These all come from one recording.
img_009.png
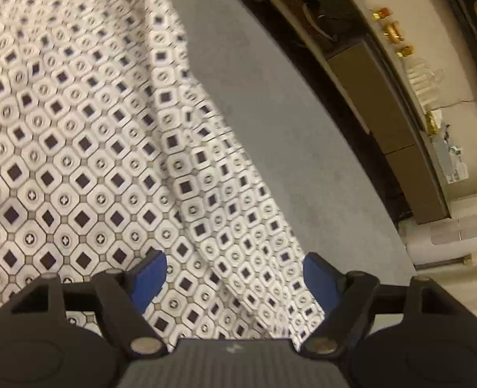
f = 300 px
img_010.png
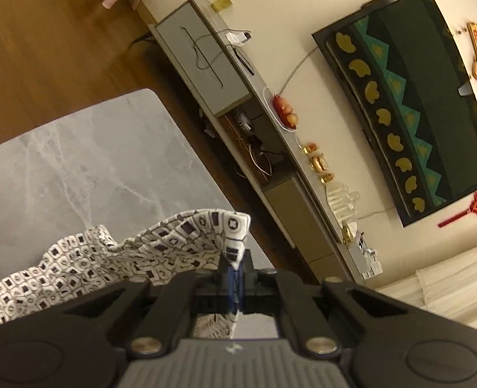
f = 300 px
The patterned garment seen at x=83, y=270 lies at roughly 0.27 m from the camera.
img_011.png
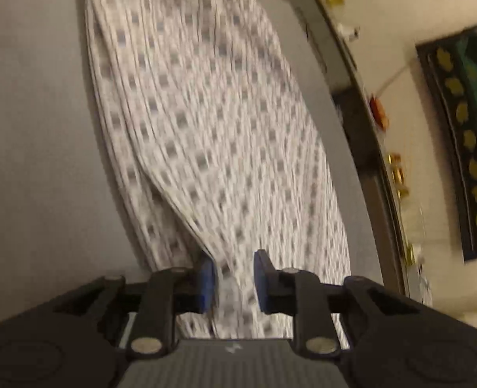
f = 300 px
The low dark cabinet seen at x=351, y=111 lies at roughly 1.61 m from the camera.
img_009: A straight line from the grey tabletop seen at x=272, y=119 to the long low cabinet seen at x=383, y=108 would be 1.26 m long.
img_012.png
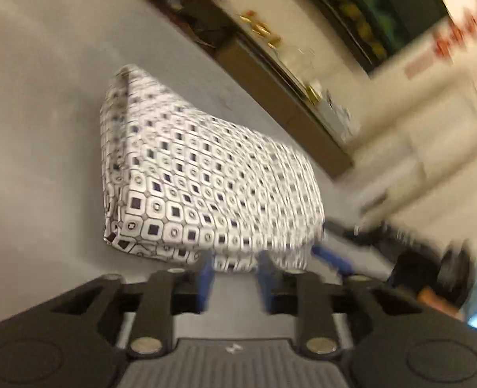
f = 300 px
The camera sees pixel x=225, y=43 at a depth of 1.39 m.
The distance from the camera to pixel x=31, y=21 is 0.20 m.
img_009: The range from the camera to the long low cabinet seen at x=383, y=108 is 1.22 m.
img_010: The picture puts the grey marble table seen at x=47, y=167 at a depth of 0.30 m.
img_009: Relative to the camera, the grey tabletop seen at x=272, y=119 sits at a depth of 0.20 m.
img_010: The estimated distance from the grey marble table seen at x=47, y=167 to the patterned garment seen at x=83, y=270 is 0.13 m.
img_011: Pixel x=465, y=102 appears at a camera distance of 1.26 m.
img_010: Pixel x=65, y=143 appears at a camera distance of 0.33 m.
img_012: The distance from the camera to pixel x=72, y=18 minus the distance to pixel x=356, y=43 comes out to -1.30 m.
